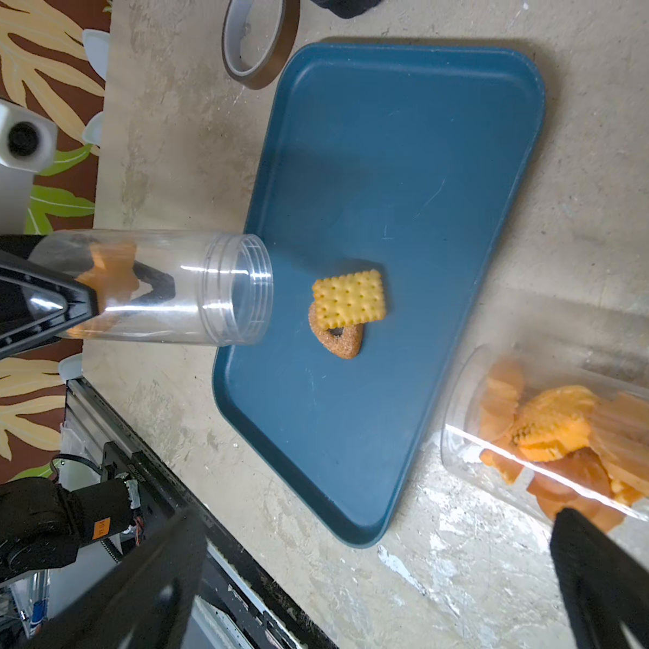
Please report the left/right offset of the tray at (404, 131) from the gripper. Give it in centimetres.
right 1.7 centimetres
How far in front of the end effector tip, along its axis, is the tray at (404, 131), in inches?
~8.2 inches
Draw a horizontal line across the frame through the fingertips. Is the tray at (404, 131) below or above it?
above
